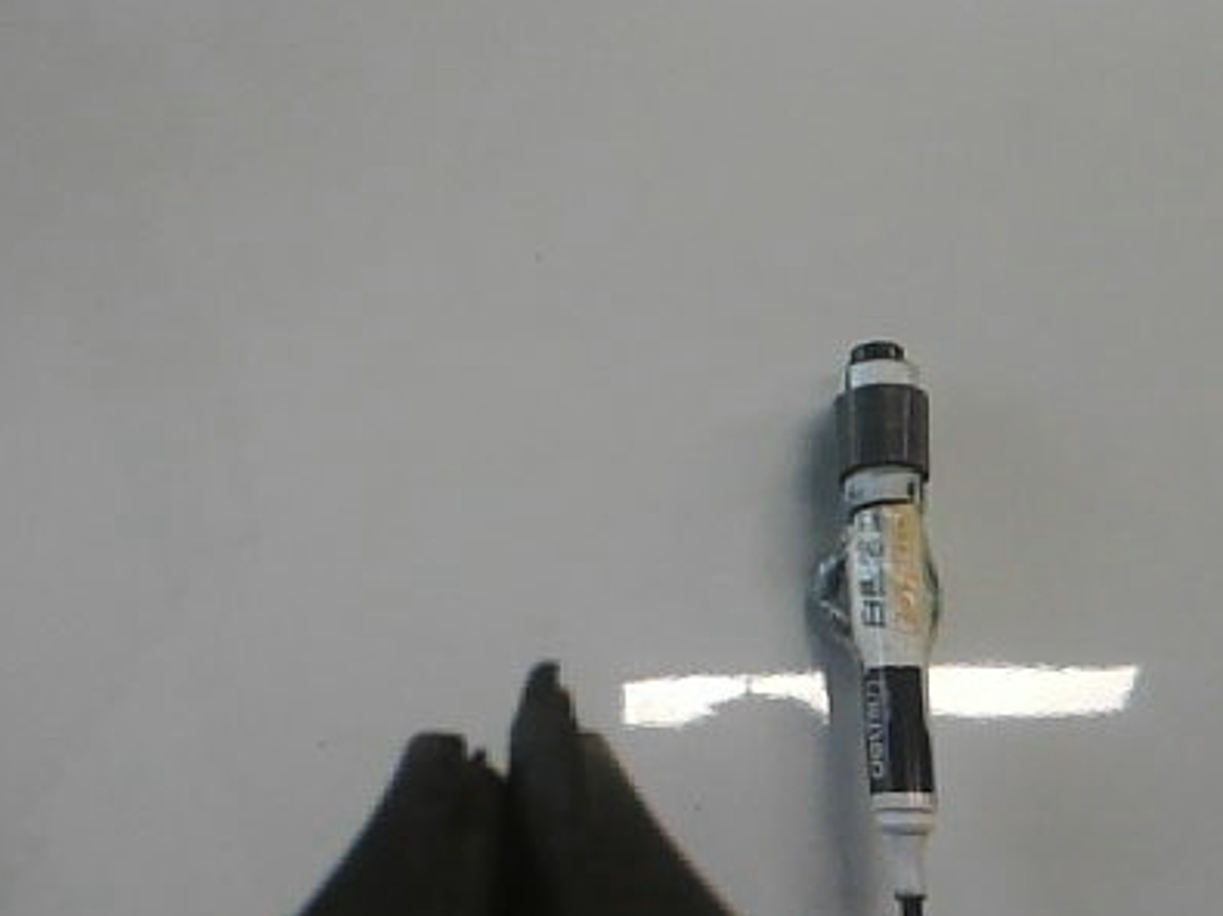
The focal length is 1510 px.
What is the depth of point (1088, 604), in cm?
38.0
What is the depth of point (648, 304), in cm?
39.8
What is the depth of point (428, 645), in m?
0.378
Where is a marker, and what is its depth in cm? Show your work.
Location: (877, 592)
Opposite edges: (883, 341), (883, 843)
Apparent size = 843 - 341 = 502 px
Physical size ~ 11.9 cm
Depth = focal length * physical size / apparent size = 1510 * 11.9 / 502 = 35.8 cm
